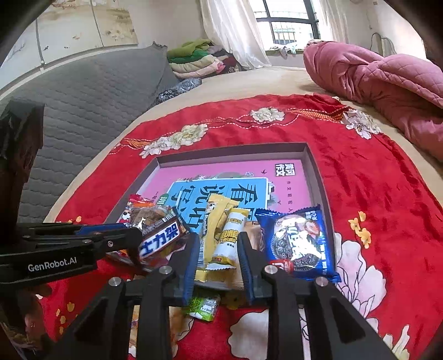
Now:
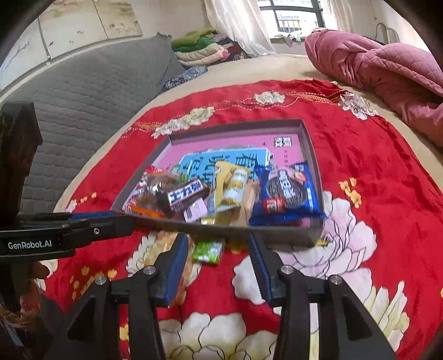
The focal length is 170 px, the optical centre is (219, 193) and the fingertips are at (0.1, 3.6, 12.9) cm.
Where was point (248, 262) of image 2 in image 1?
[246, 320]
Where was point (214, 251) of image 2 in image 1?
[208, 309]
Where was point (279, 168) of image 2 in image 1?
[286, 216]
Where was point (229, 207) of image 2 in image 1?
[221, 267]
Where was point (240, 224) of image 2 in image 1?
[237, 283]
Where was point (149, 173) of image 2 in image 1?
[134, 204]
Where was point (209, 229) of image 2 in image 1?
[201, 283]
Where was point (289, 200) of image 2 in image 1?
[299, 260]
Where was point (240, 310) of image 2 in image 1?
out of view
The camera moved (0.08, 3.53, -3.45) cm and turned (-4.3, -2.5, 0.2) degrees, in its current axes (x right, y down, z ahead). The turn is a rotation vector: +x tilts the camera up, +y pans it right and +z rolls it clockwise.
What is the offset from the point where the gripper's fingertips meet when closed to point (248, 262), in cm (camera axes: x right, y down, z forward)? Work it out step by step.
Same point in image 1: (246, 320)
Lens distortion: too large to triangulate
Estimated depth ~ 16.5 cm
Right of the camera ~ 2.9 cm
Down from the camera ~ 7.1 cm
From the fingertips = (right, down, depth) - fingertips = (2.9, 7.1, 16.5) - (0.1, 3.6, 12.9) = (2.8, 3.5, 3.6) cm
Would the fingertips close on that exact spot? no
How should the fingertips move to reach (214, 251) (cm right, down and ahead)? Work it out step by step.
Same point in image 1: (208, 309)
Lens distortion: too large to triangulate
Estimated depth ~ 17.5 cm
Right of the camera ~ -0.5 cm
Down from the camera ~ 6.2 cm
From the fingertips = (right, down, depth) - fingertips = (-0.5, 6.2, 17.5) - (0.1, 3.6, 12.9) = (-0.6, 2.6, 4.6) cm
Would the fingertips close on that exact spot? no
